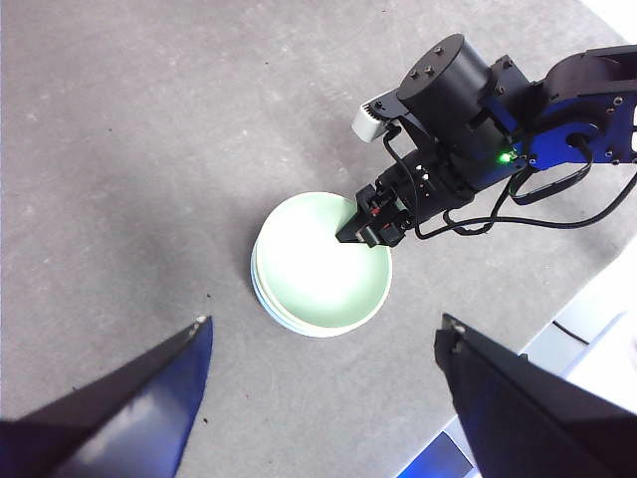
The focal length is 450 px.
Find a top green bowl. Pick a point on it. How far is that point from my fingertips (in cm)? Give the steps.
Where the fingertips would meet: pixel (325, 330), depth ≈ 13.3 cm
Top green bowl: pixel (320, 263), depth ≈ 48.1 cm
Ahead = object depth − fingertip depth = 48.1 − 13.3 = 34.8 cm
Right of the fingertips ≈ -0.5 cm
Down from the fingertips ≈ -0.1 cm
Total distance = √(ahead² + right² + down²) = √(34.8² + (-0.5)² + (-0.1)²) = 34.8 cm
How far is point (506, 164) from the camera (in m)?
0.343
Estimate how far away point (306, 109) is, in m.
0.618
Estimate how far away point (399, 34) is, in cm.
71.6
